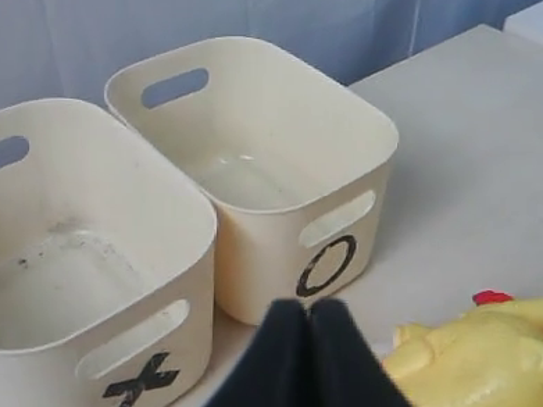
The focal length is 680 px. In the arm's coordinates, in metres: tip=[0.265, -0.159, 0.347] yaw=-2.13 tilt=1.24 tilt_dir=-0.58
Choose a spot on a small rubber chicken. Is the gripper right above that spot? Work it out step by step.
Small rubber chicken: pixel (508, 377)
Where the gripper would land: below the picture
Offset right in the picture ≈ 0.130 m
Offset up in the picture ≈ 0.150 m
Picture right, in the arm's axes = (cos(yaw), sin(yaw)) = (cos(-2.13), sin(-2.13)) = (-0.531, -0.848)
Picture up, in the arm's axes = (-sin(yaw), cos(yaw)) = (0.848, -0.531)
Move = offset right * picture right + offset up * picture up = 0.130 * (-0.531, -0.848) + 0.150 * (0.848, -0.531) = (0.058, -0.190) m
Target = tip + move = (0.265, -0.159) + (0.058, -0.190) = (0.323, -0.349) m
Distance to move = sqrt(0.058^2 + (-0.190)^2) = 0.199 m
Lined up (within 0.02 m)? 0.199 >= 0.02, so no
